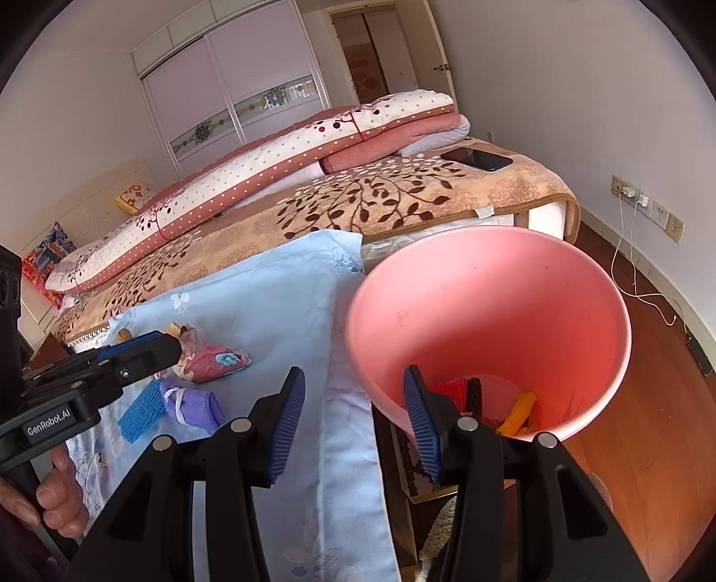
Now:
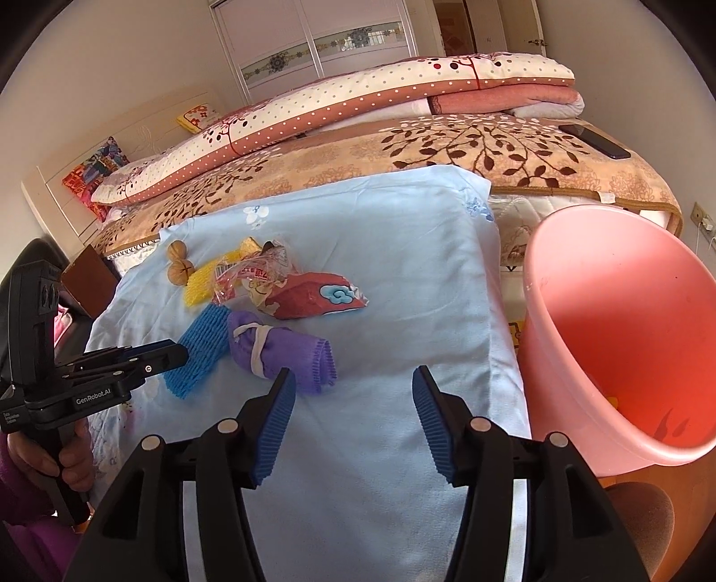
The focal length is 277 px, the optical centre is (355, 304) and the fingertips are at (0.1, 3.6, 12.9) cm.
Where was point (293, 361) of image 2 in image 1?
[198, 411]
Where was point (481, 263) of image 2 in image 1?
[332, 314]
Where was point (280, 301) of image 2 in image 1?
[193, 370]
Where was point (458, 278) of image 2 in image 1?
[313, 331]
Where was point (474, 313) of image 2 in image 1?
[319, 356]
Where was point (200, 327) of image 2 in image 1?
[146, 395]
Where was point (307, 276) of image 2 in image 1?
[206, 349]
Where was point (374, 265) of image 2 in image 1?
[259, 331]
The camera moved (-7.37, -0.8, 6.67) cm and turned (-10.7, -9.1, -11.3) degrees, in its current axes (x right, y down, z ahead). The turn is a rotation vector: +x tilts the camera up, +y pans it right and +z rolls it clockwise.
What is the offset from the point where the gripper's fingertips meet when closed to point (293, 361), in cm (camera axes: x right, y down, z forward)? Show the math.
Match in image 1: (198, 411)
Lens distortion: too large to triangulate
Estimated depth ≈ 15.0 cm
Right of the camera ≈ -3.5 cm
Down from the camera ≈ 3.2 cm
From the fingertips = (right, down, depth) - fingertips = (-3.5, 3.2, 15.0) - (0.1, 3.6, 12.9) = (-3.6, -0.4, 2.1) cm
Between the fingers? no
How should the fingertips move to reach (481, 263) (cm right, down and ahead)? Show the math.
Match in image 1: (332, 314)
Lens distortion: too large to triangulate
Estimated depth ≈ 19.5 cm
Right of the camera ≈ 9.7 cm
Down from the camera ≈ -3.2 cm
From the fingertips = (right, down, depth) - fingertips = (9.7, -3.2, 19.5) - (0.1, 3.6, 12.9) = (9.6, -6.8, 6.6) cm
Between the fingers? no
